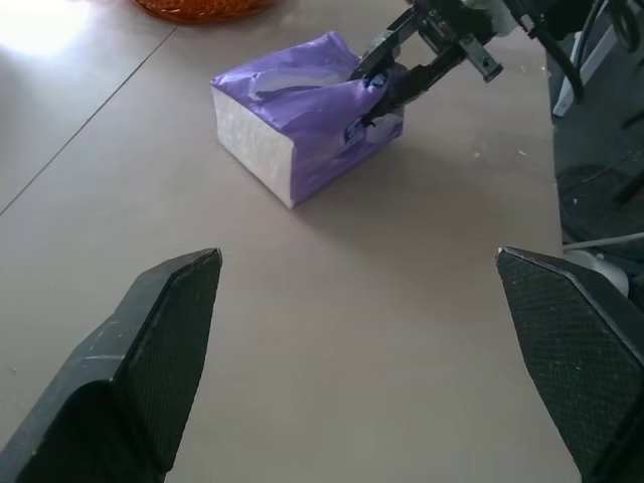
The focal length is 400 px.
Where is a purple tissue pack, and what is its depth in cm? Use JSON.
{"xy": [289, 110], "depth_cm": 24.3}
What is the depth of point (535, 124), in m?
0.339
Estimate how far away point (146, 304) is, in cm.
6.9
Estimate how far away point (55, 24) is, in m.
0.378
